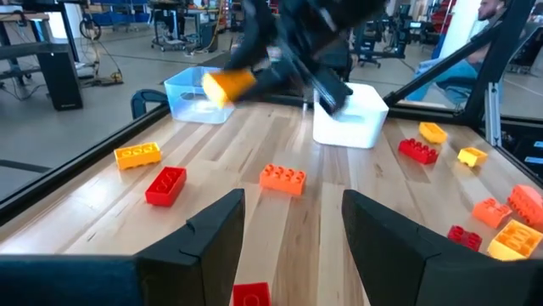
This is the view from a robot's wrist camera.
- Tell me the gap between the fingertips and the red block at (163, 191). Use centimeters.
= 29.0
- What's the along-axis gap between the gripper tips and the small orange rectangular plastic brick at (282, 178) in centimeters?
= 27.0
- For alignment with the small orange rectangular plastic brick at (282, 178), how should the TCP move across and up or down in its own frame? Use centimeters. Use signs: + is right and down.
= 0.1, 11.4
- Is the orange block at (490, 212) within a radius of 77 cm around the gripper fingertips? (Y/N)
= Y
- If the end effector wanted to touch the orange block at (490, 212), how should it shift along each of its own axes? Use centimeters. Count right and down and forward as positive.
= 27.9, 13.9, 22.0
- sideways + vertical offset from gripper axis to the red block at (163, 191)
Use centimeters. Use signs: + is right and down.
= -15.4, 10.9
